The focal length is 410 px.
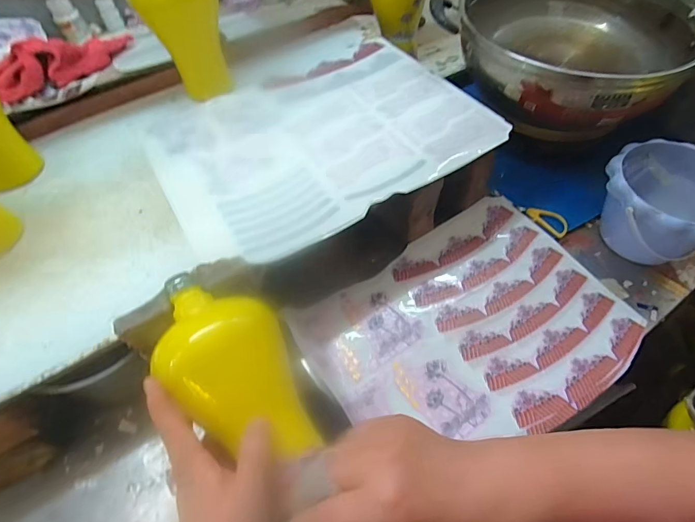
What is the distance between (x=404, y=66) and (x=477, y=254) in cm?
30.1

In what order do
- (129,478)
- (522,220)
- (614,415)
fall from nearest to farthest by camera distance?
(129,478)
(522,220)
(614,415)

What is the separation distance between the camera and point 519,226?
0.581 metres

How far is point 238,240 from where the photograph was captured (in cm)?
45.0

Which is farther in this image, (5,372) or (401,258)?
(401,258)

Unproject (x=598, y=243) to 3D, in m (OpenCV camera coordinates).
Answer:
(0.362, -0.025, 0.563)

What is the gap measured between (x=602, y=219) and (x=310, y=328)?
17.22 inches

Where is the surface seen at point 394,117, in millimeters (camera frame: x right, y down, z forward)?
(63, -189, 538)

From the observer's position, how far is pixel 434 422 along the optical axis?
44.6 centimetres

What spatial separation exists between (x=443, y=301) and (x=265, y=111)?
356 mm

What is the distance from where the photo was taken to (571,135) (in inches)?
21.76

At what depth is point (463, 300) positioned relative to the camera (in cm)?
52.5

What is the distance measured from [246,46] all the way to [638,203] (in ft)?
2.043

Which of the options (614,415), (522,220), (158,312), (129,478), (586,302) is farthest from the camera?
(614,415)

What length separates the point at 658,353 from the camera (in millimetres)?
863

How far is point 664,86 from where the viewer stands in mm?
485

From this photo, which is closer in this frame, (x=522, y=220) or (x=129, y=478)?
(x=129, y=478)

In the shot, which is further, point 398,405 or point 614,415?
point 614,415

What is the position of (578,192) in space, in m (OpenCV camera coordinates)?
(0.378, -0.112, 0.640)

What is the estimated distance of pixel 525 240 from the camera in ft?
1.851

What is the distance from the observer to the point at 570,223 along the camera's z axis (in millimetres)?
568

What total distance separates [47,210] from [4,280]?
9.5cm

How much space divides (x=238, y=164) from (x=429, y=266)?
28.2 centimetres
